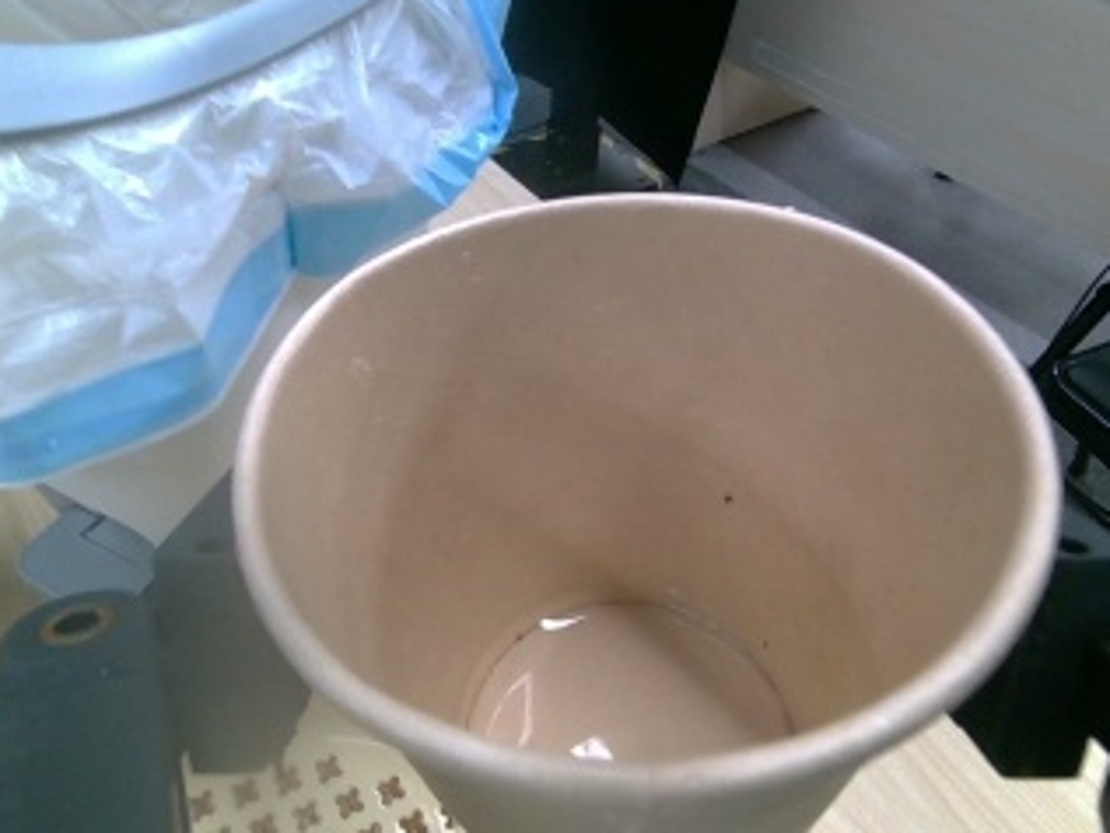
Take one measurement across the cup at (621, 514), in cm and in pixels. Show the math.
Real size ≈ 6.7 cm
Opposite edges: (236, 514), (1055, 514)
Size in pixels = 1055 − 236 = 819 px
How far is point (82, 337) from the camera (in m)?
0.183
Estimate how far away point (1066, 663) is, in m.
0.073
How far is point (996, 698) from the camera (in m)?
0.075
